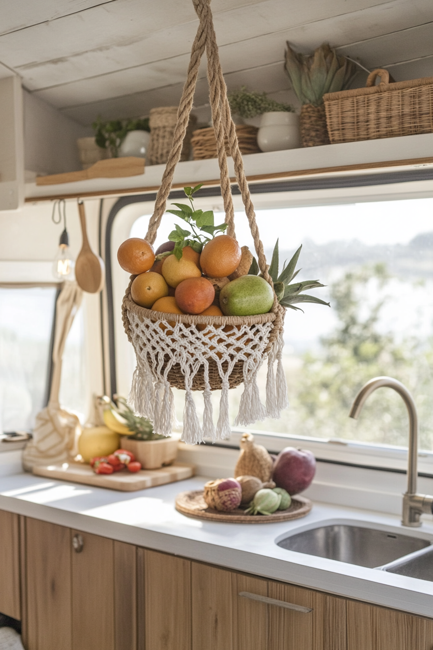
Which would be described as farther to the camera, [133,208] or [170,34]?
[133,208]

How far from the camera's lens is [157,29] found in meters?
1.93

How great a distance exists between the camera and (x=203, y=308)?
110 cm

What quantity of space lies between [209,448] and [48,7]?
5.01 ft

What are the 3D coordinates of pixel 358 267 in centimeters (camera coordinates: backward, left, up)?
(-570, -122, 49)

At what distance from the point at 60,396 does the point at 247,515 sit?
1291 mm

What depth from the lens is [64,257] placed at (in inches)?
92.0

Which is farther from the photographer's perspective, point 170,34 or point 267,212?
point 267,212

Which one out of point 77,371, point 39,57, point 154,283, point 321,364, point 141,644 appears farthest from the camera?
point 321,364

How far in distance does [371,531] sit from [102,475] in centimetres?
94

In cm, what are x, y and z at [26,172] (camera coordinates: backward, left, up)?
(-238, 68, 55)

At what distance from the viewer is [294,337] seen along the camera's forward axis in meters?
4.68

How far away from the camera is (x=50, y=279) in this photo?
2.71 meters

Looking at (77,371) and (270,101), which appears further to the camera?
(77,371)

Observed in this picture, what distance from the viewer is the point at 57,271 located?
92.0 inches

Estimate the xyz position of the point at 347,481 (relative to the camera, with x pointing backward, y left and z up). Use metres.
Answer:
(-2.11, -0.42, -0.50)

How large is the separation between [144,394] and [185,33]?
121 centimetres

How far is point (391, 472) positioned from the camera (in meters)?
2.04

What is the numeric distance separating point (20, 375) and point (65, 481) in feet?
1.84

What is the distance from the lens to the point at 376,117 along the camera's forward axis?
66.4 inches

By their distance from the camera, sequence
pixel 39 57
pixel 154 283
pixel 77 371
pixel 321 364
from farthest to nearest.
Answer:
1. pixel 321 364
2. pixel 77 371
3. pixel 39 57
4. pixel 154 283

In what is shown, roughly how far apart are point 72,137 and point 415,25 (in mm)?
1398

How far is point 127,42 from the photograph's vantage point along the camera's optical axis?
2020 mm
